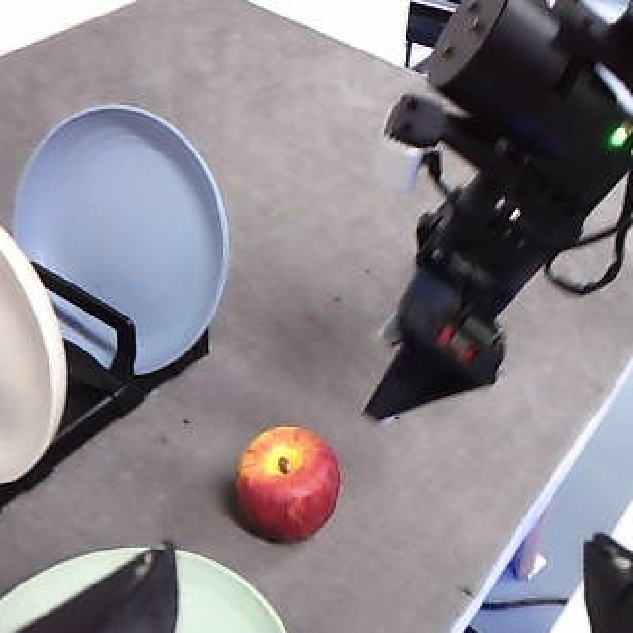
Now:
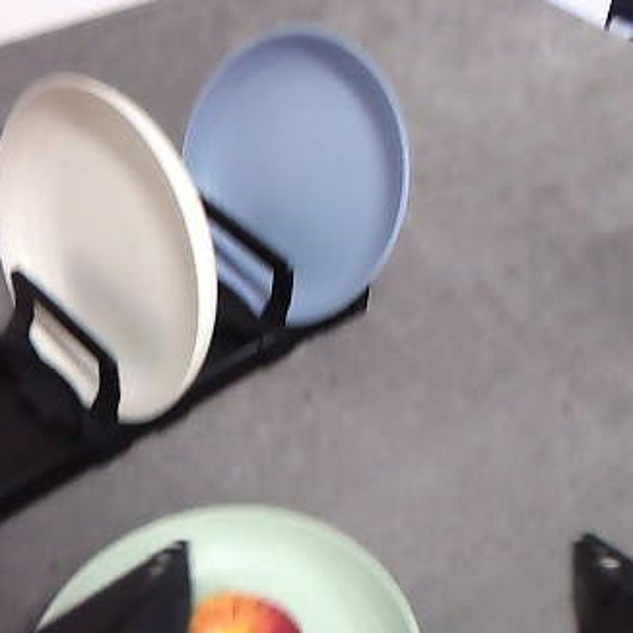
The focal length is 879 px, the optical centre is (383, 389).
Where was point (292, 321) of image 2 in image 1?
[139, 371]
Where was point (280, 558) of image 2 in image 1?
hidden
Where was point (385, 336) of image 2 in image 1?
[229, 374]
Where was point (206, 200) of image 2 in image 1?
[42, 271]
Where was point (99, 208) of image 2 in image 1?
out of view
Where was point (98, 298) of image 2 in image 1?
out of view
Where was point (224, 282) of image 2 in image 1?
[70, 344]
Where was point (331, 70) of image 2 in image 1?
[145, 145]
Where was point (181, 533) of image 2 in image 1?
[61, 580]
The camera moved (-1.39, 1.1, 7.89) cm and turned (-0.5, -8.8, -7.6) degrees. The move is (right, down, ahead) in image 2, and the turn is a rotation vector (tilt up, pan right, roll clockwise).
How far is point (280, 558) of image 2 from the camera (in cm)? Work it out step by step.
Same point in image 1: hidden, so can't triangulate
Depth by eye ≈ 50.2 cm
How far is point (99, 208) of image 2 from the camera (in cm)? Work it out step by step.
Same point in image 1: out of view, so can't triangulate
Depth by eye ≈ 52.9 cm
